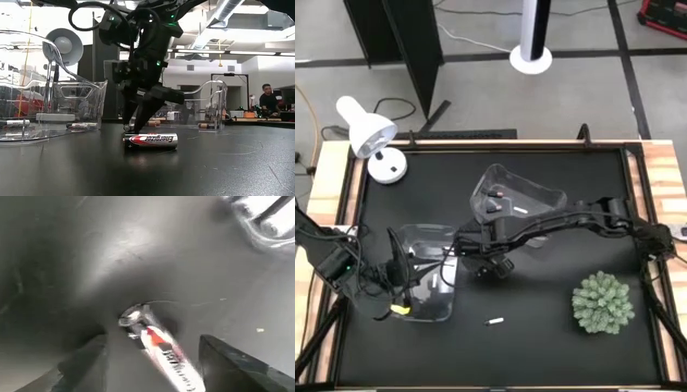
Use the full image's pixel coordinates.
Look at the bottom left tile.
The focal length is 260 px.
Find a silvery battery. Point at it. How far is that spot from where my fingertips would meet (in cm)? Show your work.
Where the fingertips would meet: at (151, 346), depth ≈ 10.9 cm
Silvery battery: at (168, 356), depth ≈ 11.8 cm
Forward = object depth - fingertip depth = 11.8 - 10.9 = 0.9 cm
Right of the fingertips ≈ 0.9 cm
Down from the fingertips ≈ 0.6 cm
Distance = √(forward² + right² + down²) = √(0.9² + 0.9² + 0.6²) = 1.4 cm
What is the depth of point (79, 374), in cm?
6.9
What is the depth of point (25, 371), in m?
0.108
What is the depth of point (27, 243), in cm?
9.7
